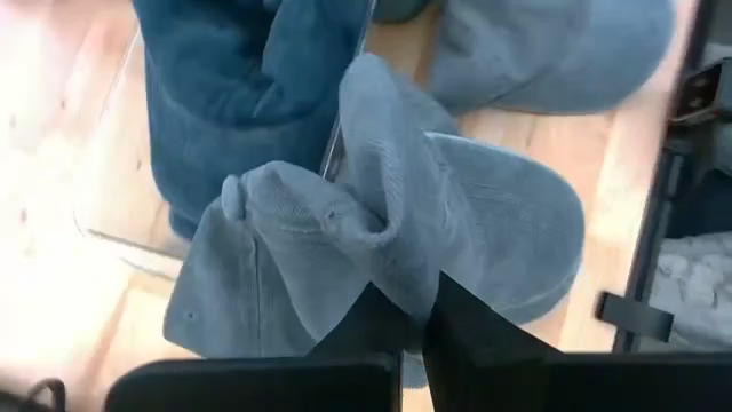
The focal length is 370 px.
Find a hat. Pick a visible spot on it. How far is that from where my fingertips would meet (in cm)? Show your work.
Where the fingertips would meet: at (403, 274), depth ≈ 11.0 cm
Hat: at (540, 56), depth ≈ 28.7 cm
Ahead = object depth - fingertip depth = 28.7 - 11.0 = 17.7 cm
Right of the fingertips ≈ 12.4 cm
Down from the fingertips ≈ -13.9 cm
Straight-line distance = √(ahead² + right² + down²) = √(17.7² + 12.4² + (-13.9)²) = 25.7 cm
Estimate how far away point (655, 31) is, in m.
0.30
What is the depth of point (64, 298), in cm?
33.3
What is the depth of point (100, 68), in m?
0.36
